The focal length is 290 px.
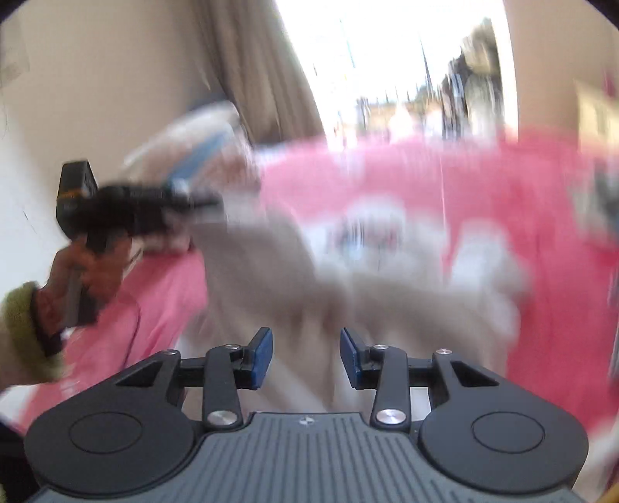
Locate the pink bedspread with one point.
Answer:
(426, 186)

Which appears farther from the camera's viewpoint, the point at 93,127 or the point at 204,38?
the point at 204,38

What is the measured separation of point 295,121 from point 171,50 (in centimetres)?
97.3

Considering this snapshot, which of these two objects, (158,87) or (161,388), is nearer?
(161,388)

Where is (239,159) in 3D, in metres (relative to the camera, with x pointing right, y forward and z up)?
(-0.158, 0.628, 0.248)

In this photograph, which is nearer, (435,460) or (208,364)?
(435,460)

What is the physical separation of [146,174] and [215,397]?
50.4 centimetres

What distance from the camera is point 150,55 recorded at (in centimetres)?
116.5

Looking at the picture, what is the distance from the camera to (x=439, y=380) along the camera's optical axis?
0.07 metres

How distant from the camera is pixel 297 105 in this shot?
1.51 metres

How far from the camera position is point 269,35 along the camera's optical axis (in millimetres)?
1220

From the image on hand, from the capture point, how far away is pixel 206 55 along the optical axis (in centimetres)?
136.6

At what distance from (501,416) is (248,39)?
185.5 centimetres

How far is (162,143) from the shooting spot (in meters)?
0.45

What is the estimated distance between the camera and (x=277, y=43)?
124.7 centimetres

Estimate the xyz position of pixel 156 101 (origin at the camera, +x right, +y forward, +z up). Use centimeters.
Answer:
(-88.4, 132.2, 96.7)

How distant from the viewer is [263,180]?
0.70 m

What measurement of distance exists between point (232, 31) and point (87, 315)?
5.726ft
